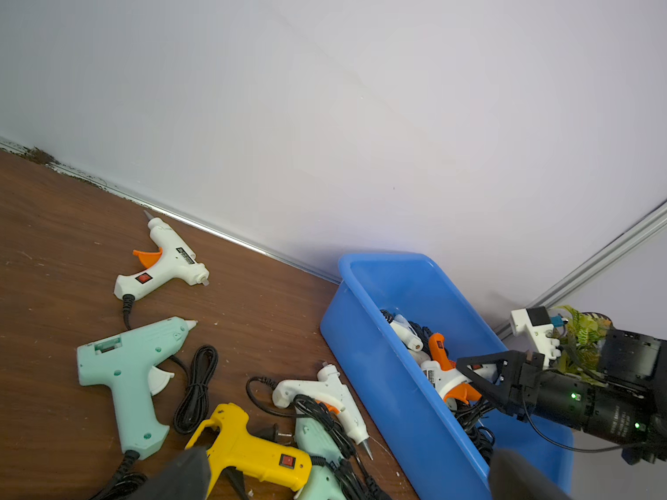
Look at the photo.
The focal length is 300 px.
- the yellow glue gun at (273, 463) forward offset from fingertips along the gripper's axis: 4.7 in.
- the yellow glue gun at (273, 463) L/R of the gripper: Left.
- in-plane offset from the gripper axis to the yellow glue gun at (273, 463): Left 2.6 in; down 7.2 in.
